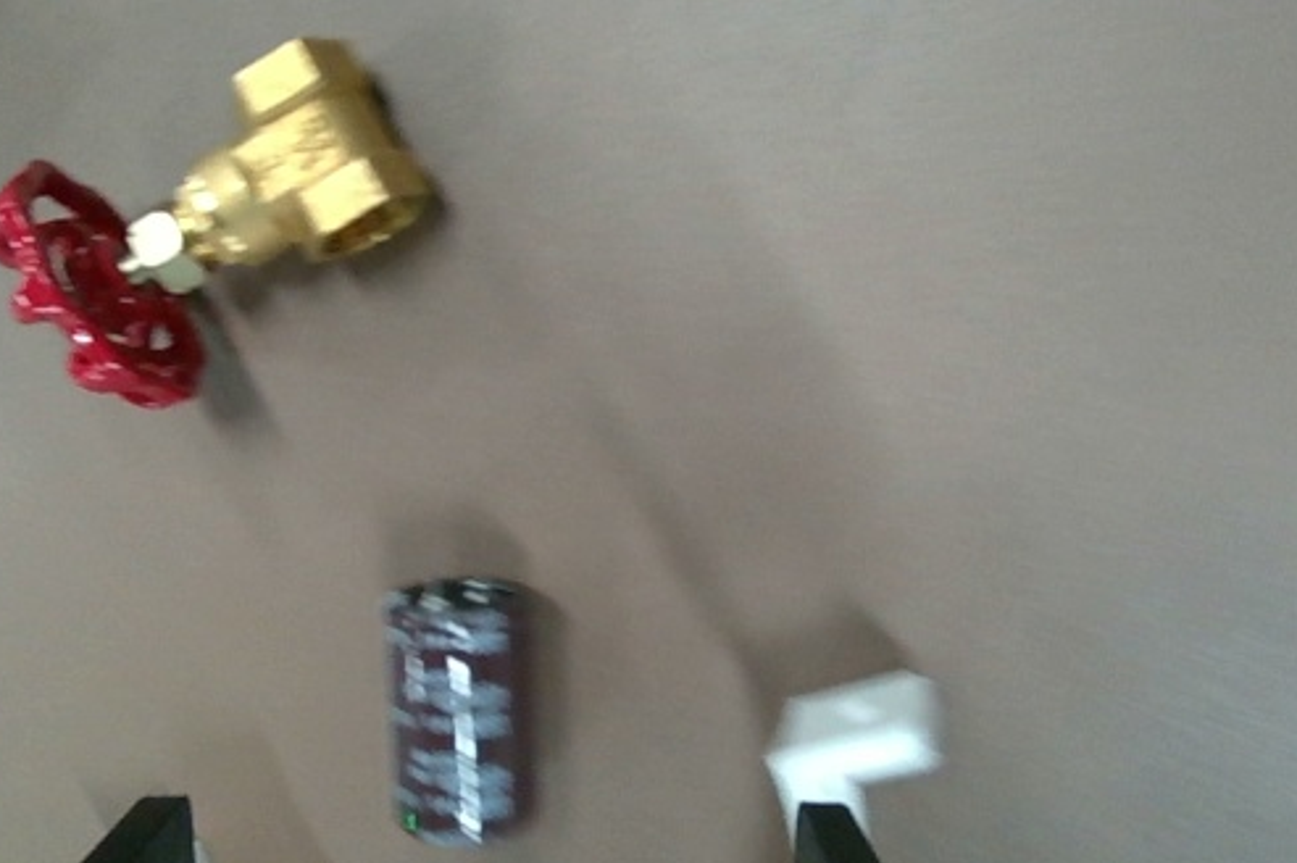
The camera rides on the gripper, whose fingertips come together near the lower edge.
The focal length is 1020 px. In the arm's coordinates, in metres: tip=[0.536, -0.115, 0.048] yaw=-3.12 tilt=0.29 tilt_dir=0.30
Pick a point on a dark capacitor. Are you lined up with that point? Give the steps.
Dark capacitor: at (464, 706)
Going straight down, the gripper lands at: (580, 724)
Error right in the picture ~ -0.016 m
Error up in the picture ~ 0.012 m
Picture right, in the arm's axes = (cos(yaw), sin(yaw)) = (cos(-3.12), sin(-3.12)) = (-1.000, -0.022)
Picture up, in the arm's axes = (-sin(yaw), cos(yaw)) = (0.022, -1.000)
Move = error right * picture right + error up * picture up = -0.016 * (-1.000, -0.022) + 0.012 * (0.022, -1.000) = (0.016, -0.012) m
Goal = tip + move = (0.536, -0.115) + (0.016, -0.012) = (0.552, -0.127) m
Length of the move = sqrt(0.016**2 + (-0.012)**2) = 0.02000 m
Lined up (within 0.02 m)? 0.02000 >= 0.02, so no
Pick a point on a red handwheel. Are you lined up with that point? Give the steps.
Red handwheel: at (98, 303)
Going straight down, the gripper lands at: (580, 724)
Error right in the picture ~ -0.081 m
Error up in the picture ~ 0.090 m
Picture right, in the arm's axes = (cos(yaw), sin(yaw)) = (cos(-3.12), sin(-3.12)) = (-1.000, -0.022)
Picture up, in the arm's axes = (-sin(yaw), cos(yaw)) = (0.022, -1.000)
Move = error right * picture right + error up * picture up = -0.081 * (-1.000, -0.022) + 0.090 * (0.022, -1.000) = (0.083, -0.088) m
Goal = tip + move = (0.536, -0.115) + (0.083, -0.088) = (0.619, -0.203) m
Length of the move = sqrt(0.083**2 + (-0.088)**2) = 0.121 m
Lined up (within 0.02 m)? 0.121 >= 0.02, so no
